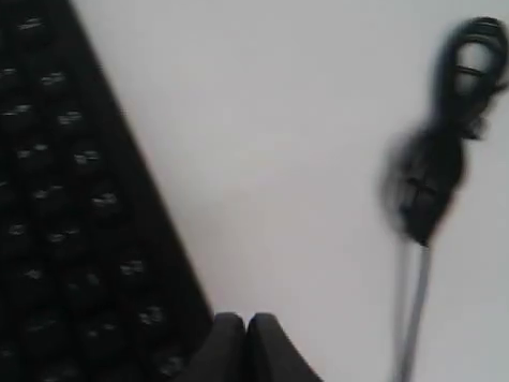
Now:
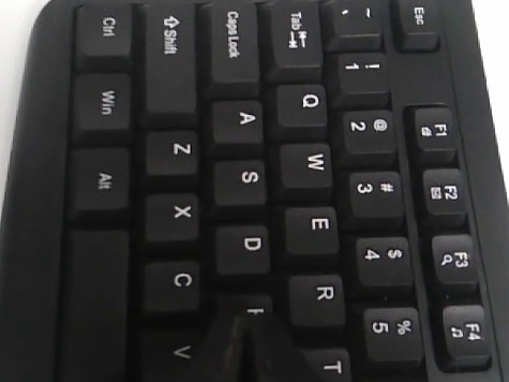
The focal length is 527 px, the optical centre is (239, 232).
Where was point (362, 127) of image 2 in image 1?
out of view
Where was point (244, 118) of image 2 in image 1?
out of view
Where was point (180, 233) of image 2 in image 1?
out of view
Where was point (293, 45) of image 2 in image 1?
out of view
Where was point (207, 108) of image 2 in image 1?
out of view
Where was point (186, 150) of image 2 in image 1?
out of view
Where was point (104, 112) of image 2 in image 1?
out of view
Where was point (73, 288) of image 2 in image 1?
out of view
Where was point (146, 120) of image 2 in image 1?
out of view
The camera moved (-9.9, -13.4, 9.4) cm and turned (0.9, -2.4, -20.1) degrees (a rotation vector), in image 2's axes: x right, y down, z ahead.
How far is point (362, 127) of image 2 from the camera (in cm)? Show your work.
In image 1: out of view, so can't triangulate
Depth by eye ≈ 15.5 cm
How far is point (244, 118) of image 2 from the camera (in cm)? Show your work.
In image 1: out of view, so can't triangulate
Depth by eye ≈ 15.5 cm
